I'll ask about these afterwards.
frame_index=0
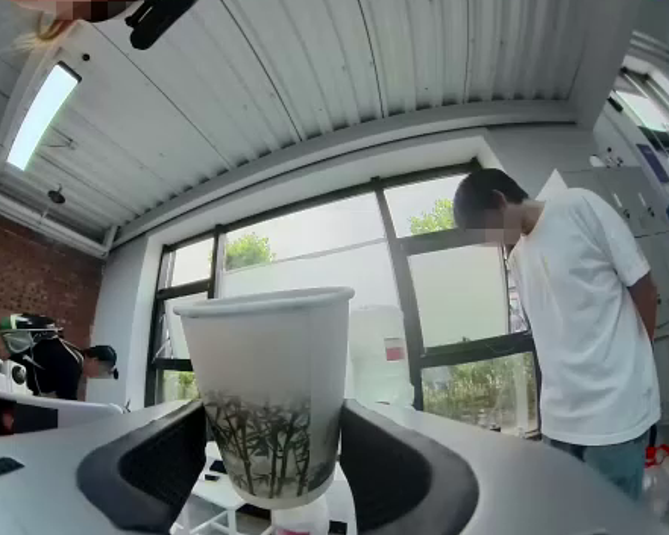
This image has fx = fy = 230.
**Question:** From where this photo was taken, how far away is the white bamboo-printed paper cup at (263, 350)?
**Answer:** 0.2 ft

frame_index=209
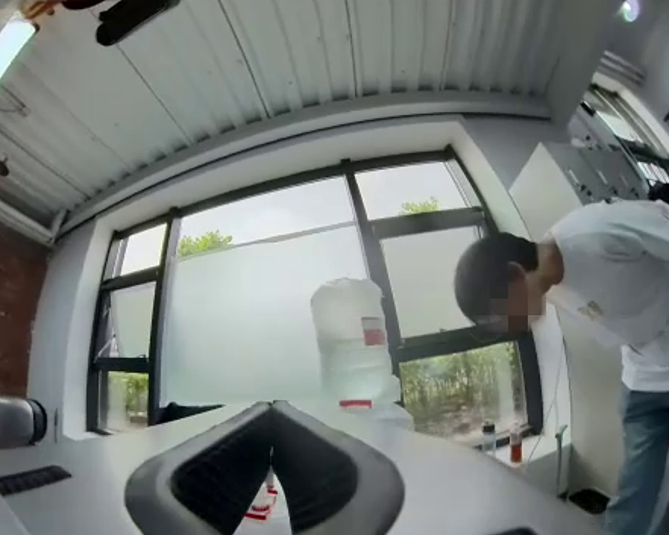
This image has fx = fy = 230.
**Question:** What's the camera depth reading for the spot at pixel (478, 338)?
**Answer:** 4.2 ft

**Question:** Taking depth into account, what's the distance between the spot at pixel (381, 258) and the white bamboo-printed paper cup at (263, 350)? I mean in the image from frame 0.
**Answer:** 6.1 ft

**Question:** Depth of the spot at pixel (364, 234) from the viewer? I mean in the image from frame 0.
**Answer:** 6.5 ft

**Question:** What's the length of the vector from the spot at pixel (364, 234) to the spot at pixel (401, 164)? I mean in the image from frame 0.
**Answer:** 2.2 ft

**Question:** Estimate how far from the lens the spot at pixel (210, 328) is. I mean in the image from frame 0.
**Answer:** 0.2 ft

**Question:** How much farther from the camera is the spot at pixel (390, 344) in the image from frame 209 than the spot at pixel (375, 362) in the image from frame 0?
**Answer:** 1.1 ft

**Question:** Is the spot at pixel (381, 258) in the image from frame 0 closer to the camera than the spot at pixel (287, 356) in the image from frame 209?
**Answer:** no

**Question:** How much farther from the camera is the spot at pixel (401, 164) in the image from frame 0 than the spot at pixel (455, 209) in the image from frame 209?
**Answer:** 1.0 ft

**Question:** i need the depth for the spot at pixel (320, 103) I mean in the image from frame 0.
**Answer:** 5.4 ft

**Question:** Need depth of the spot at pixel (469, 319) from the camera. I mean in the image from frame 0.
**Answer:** 5.3 ft

